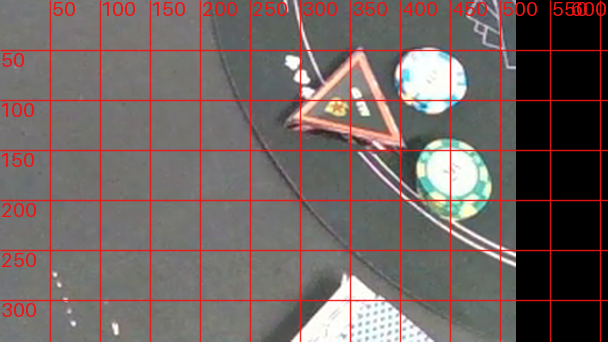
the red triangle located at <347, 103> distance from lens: 43cm.
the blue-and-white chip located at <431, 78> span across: 4cm.
